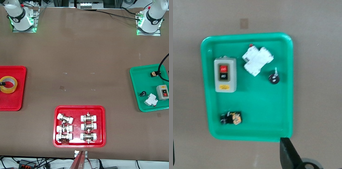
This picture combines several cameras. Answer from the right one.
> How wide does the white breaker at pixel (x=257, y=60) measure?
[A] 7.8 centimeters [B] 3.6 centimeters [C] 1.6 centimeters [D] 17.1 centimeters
A
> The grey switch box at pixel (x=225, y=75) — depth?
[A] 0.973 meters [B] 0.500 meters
B
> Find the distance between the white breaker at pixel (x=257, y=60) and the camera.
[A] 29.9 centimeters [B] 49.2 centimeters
B
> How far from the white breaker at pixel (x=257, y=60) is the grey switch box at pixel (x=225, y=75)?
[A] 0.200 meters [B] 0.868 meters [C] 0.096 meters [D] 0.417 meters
C
